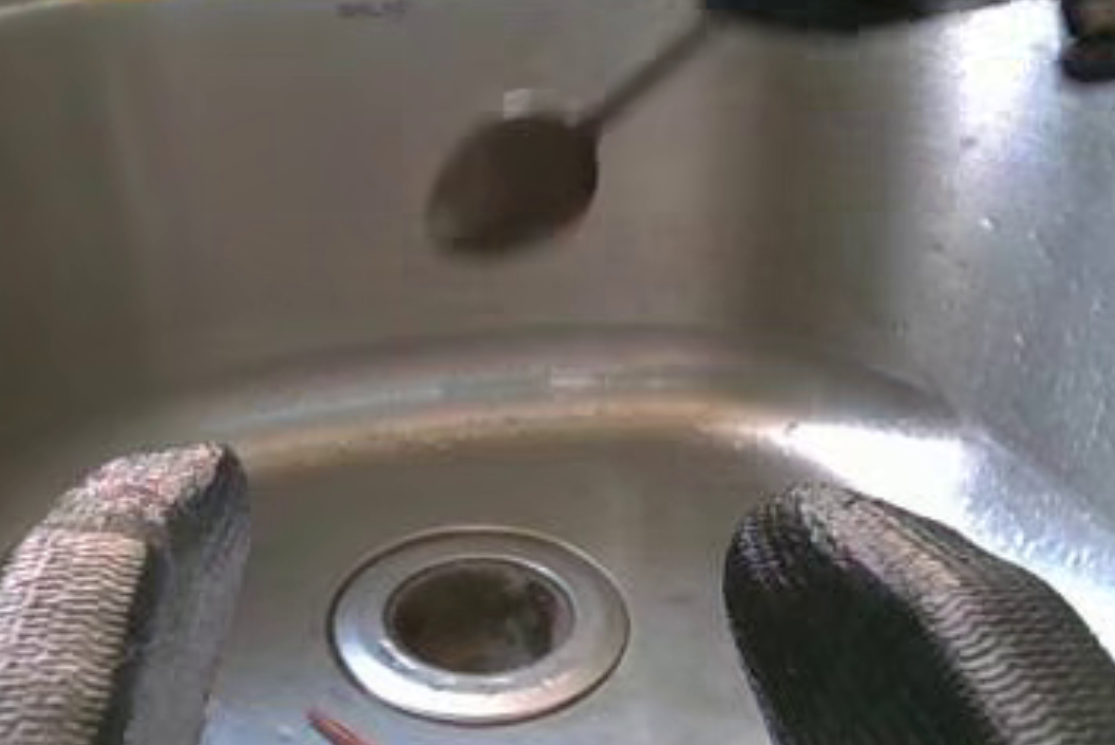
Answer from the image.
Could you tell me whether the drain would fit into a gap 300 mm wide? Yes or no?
Yes
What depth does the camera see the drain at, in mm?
461
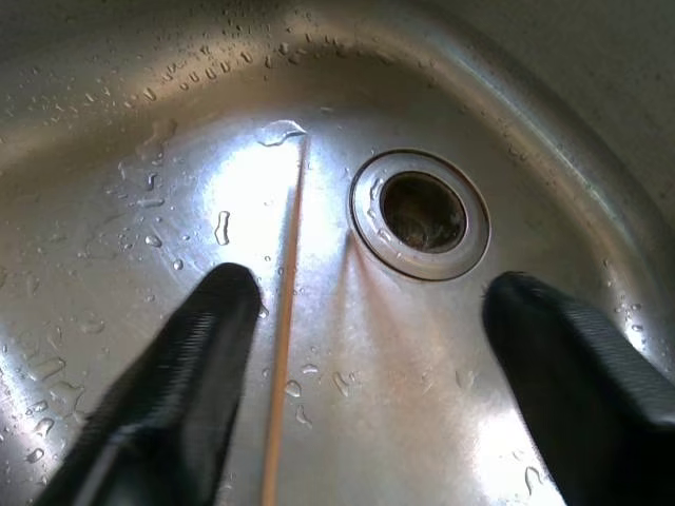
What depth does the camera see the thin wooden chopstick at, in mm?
242
